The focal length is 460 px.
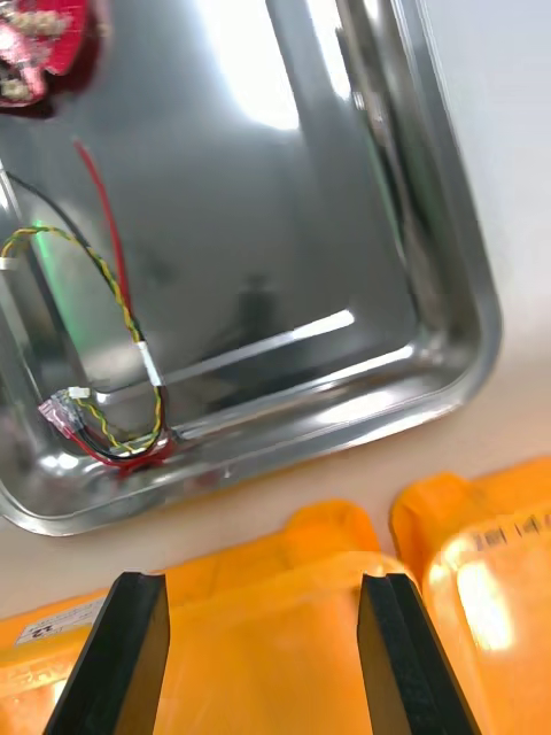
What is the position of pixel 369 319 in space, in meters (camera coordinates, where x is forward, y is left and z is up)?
(0.234, -0.053, 0.024)

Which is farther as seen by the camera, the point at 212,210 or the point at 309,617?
the point at 309,617

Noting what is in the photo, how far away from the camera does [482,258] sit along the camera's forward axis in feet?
0.658

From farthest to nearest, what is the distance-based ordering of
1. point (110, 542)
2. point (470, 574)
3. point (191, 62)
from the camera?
point (110, 542) > point (191, 62) > point (470, 574)

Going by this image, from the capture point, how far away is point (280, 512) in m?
0.249

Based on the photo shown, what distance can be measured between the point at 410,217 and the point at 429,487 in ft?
0.460

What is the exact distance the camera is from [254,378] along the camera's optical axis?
0.238m

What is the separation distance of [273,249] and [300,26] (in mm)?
104

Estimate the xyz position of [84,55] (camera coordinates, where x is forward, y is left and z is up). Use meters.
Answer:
(0.213, 0.086, 0.148)

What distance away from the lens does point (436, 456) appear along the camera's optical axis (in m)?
0.247

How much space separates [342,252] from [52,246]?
0.146 meters

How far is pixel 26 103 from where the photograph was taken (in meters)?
0.206

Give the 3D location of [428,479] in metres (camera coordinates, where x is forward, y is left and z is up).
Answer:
(0.247, -0.089, -0.061)

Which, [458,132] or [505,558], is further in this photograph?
[458,132]

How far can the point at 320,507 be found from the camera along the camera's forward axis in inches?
9.70

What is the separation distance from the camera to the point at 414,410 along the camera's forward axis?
0.692 feet

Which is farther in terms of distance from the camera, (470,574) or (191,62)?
(191,62)

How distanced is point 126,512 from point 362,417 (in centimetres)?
12.1

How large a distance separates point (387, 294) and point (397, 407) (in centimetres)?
6.0

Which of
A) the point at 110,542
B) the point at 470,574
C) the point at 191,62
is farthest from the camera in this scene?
the point at 110,542

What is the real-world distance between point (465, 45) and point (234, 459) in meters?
0.228

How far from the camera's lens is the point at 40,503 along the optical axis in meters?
0.219

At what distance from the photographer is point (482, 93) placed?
0.721 ft
